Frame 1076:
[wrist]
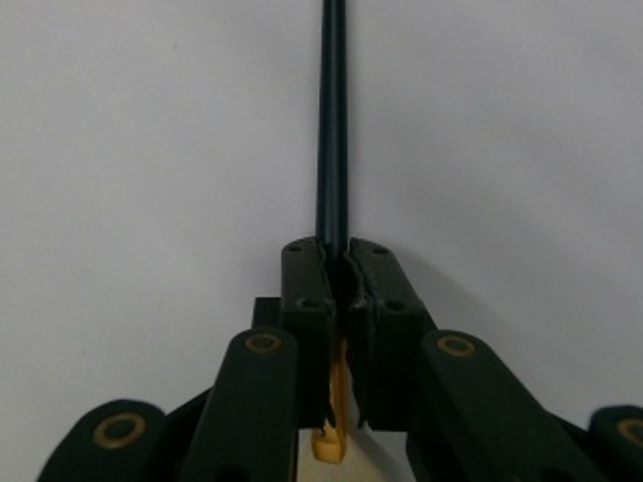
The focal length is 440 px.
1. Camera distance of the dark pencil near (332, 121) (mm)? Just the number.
108
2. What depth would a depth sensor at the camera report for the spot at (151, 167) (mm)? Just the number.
109
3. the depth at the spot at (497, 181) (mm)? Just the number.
110
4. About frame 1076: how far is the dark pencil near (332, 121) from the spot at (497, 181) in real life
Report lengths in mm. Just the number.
43
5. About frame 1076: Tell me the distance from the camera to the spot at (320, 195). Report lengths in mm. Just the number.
103
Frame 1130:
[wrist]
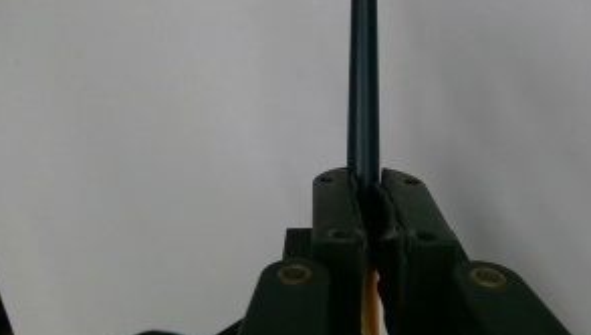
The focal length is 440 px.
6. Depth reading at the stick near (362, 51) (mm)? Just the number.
96
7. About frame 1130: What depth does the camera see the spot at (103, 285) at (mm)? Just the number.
178
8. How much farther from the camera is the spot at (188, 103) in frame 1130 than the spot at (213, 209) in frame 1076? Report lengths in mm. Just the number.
77
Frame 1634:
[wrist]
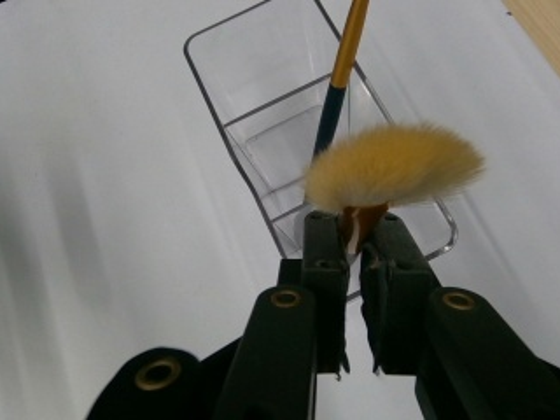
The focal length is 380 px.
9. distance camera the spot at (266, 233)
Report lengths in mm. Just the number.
242
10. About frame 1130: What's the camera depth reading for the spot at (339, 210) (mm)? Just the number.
82
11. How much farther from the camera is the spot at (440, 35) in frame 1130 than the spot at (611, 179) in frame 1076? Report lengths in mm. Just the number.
59
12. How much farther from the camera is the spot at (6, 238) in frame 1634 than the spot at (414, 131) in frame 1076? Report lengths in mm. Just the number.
164
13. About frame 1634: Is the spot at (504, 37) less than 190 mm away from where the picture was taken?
Nope.
